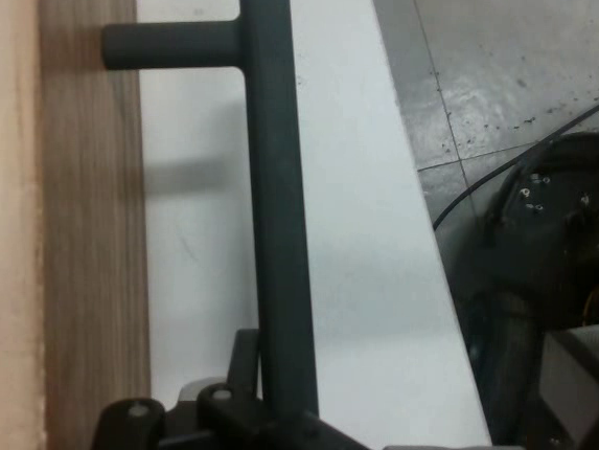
Q: How do the point at (544, 318) and the point at (260, 166) compare, which is closer to the camera? Reply in plain English.
A: The point at (260, 166), by the look of it.
Q: please estimate depth for the handle seen at (277, 192)
Measure in centimeters. Reply in plain English.
A: Roughly 14.9 centimetres.
Q: What's the depth to the point at (571, 254), in centimeters? Reply in plain English.
A: I'd say 67.2 centimetres.
